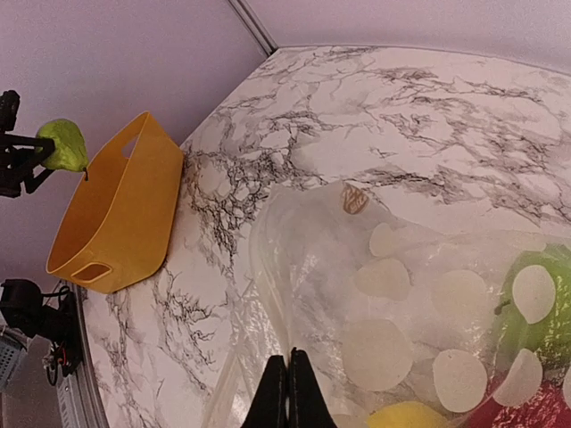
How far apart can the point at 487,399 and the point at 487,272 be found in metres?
0.095

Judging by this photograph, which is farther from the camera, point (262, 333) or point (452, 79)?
point (452, 79)

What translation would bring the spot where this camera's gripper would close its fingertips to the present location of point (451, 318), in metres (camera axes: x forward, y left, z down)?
(0.099, -0.126, 0.027)

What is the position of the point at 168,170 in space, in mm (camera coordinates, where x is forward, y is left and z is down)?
(482, 181, -67)

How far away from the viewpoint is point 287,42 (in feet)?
2.167

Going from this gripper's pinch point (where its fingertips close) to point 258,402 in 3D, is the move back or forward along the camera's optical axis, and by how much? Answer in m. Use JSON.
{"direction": "back", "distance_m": 0.028}

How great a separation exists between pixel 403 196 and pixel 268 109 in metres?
0.315

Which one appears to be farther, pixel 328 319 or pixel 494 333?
pixel 328 319

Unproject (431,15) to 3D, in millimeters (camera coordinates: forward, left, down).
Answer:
(348, -224, -286)

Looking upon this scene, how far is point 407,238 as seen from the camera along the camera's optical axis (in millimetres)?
250

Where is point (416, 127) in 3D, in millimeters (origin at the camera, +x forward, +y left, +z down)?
(314, -155, -94)

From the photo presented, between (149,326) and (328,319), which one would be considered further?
(149,326)

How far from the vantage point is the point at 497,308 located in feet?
0.574

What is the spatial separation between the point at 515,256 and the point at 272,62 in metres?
0.603

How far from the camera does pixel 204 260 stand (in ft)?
1.235

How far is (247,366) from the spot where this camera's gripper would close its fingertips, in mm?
194

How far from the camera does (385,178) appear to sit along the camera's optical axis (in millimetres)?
301

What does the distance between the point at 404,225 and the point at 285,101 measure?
32.4cm

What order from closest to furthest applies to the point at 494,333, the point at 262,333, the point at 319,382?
the point at 494,333, the point at 319,382, the point at 262,333

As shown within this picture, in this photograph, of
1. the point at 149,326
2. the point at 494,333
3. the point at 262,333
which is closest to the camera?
the point at 494,333

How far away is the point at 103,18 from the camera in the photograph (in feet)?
1.584

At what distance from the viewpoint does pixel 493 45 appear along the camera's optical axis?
304 mm

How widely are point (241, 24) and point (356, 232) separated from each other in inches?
25.36

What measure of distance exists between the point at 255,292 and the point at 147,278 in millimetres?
207

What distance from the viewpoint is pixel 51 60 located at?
452 mm

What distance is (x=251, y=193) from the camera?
1.320ft

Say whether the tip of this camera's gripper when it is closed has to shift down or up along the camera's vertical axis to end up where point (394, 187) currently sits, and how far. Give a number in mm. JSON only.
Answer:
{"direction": "up", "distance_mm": 75}
